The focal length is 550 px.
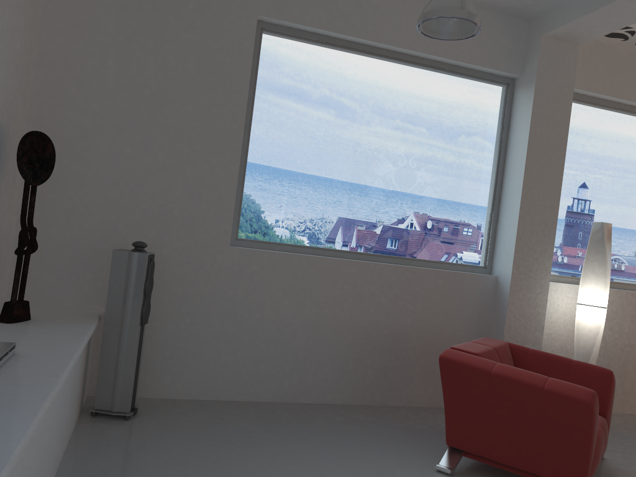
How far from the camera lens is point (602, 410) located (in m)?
3.77

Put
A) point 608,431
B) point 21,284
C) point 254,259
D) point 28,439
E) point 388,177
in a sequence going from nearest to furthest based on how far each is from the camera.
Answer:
point 28,439 < point 21,284 < point 608,431 < point 254,259 < point 388,177

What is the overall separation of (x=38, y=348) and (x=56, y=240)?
1.41 meters

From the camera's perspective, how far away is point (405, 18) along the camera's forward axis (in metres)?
4.59

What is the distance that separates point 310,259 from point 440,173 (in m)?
1.43

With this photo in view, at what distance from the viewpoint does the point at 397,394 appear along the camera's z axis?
15.4 feet

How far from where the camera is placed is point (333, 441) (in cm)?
371

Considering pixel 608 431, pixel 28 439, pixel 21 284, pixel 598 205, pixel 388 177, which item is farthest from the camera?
pixel 598 205

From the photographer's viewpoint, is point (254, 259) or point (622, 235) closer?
point (254, 259)

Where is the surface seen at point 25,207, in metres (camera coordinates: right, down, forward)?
(-1.71, -0.18, 3.22)

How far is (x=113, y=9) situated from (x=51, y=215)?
154 centimetres

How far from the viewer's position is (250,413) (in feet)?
13.4

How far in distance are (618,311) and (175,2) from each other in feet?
15.8

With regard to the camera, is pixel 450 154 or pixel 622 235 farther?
pixel 622 235

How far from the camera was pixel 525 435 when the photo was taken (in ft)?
10.7

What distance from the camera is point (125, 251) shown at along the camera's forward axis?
12.0ft

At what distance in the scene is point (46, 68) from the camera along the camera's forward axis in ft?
12.7

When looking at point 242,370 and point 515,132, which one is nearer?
point 242,370

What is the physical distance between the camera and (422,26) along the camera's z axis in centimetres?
337

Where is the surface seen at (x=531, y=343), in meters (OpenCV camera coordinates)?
(1.87, 0.92, 4.83)

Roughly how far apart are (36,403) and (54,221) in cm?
224

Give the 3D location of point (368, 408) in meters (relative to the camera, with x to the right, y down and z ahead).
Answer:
(0.42, 1.40, 4.55)

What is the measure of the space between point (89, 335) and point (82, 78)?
6.21 feet
